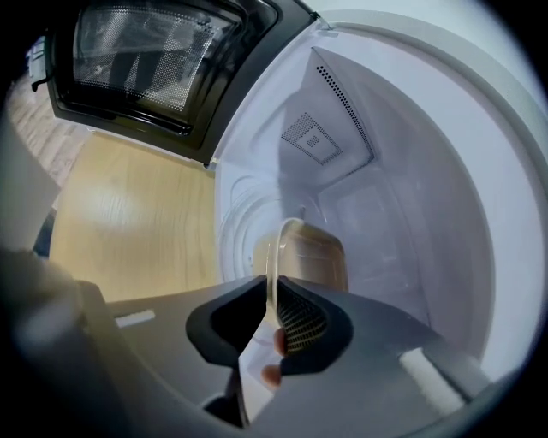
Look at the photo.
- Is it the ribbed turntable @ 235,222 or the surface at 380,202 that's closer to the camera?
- The ribbed turntable @ 235,222
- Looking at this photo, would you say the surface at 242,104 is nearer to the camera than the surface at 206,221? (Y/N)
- Y
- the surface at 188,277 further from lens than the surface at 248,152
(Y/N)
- N
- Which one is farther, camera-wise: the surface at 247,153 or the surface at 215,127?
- The surface at 247,153
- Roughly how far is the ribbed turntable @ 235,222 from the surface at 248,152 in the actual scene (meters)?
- 0.106 m
